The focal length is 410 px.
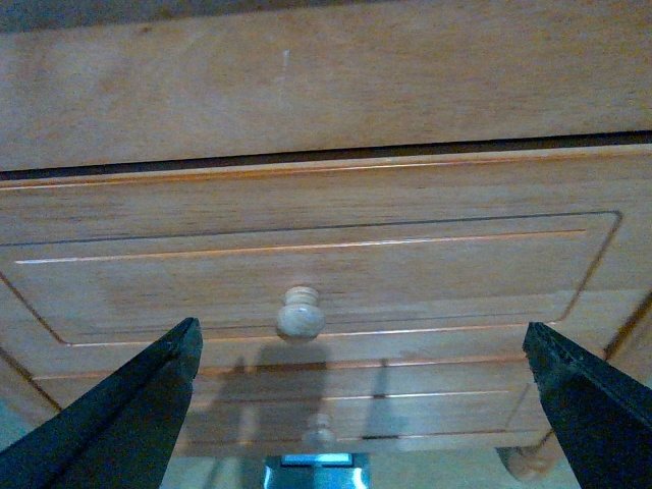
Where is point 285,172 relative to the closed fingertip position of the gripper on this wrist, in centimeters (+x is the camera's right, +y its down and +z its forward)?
(-2.5, -5.2, 5.9)

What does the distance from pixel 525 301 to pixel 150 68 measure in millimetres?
202

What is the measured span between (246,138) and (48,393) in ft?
0.795

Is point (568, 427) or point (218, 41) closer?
point (568, 427)

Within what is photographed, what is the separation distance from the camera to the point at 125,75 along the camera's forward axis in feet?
0.458

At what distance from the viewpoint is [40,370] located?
25.5cm

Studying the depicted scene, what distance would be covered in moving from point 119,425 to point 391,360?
19.8 cm

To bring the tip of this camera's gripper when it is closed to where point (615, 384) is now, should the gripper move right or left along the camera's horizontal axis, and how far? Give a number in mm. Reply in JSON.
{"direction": "right", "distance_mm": 46}

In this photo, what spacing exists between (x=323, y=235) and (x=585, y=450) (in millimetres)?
124

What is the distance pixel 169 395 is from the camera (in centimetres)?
8.5

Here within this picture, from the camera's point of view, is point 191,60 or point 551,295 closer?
point 191,60

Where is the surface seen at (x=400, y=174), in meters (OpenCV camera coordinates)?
(0.030, -0.030, 0.162)

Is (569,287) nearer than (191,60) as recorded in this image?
No

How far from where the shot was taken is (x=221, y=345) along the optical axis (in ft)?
0.779

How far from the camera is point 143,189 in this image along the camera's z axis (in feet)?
0.545

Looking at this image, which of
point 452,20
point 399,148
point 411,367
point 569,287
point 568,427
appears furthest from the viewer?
point 411,367

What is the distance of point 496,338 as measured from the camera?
0.235 meters

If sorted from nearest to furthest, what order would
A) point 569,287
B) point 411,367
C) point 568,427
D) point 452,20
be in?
point 568,427 < point 452,20 < point 569,287 < point 411,367

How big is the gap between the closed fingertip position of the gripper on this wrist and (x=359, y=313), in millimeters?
117

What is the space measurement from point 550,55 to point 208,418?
301mm

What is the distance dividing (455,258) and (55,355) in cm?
23.8

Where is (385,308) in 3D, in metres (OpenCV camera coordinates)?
(0.032, 0.031, 0.215)

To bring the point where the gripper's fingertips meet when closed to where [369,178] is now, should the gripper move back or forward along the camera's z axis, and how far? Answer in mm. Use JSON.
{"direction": "forward", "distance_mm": 61}

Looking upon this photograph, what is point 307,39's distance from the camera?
0.133 meters

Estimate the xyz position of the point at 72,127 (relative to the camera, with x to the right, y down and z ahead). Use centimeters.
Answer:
(-9.5, -4.6, 15.1)

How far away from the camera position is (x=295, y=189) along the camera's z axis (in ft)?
0.545

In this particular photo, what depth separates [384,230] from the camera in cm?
18.1
